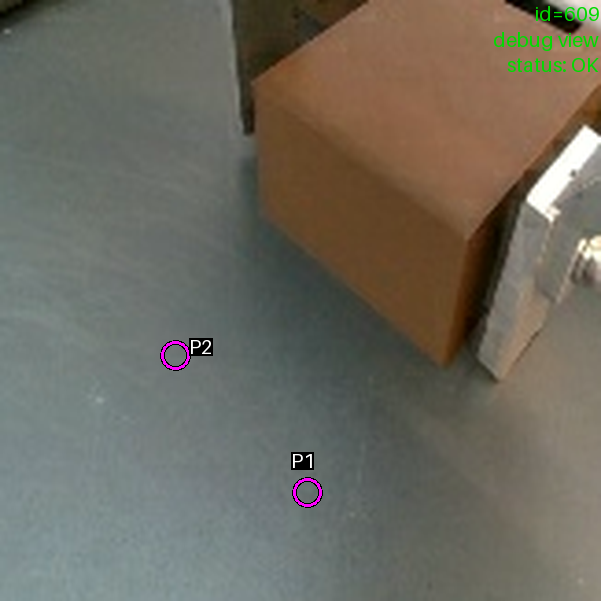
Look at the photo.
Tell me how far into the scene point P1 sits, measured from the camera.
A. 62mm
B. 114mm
B.
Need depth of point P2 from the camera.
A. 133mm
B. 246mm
A.
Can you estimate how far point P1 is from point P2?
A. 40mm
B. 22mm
A.
